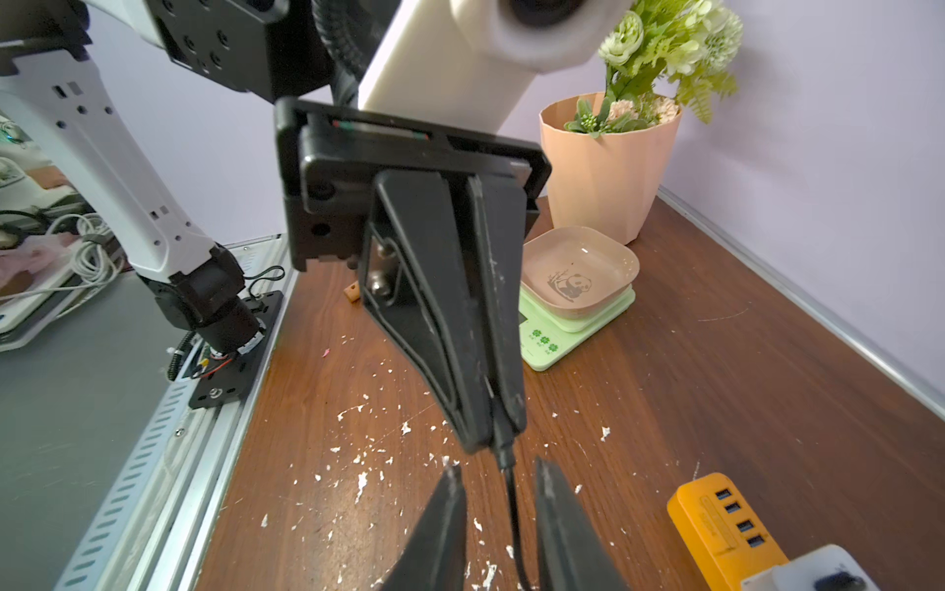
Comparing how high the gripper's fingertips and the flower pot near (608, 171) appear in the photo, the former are lower.
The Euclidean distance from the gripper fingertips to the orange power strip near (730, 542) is 26.0 cm.
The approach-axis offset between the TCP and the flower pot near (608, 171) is 40.8 cm.
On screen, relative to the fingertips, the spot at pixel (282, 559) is lower.
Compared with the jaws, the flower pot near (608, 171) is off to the right.
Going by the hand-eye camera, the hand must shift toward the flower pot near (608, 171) up.
